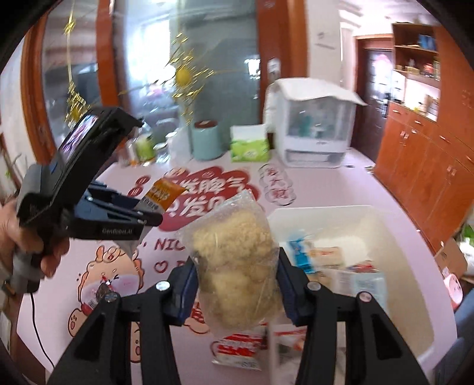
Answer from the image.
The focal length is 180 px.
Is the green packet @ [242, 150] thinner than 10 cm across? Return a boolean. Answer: true
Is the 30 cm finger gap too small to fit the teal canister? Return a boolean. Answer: false
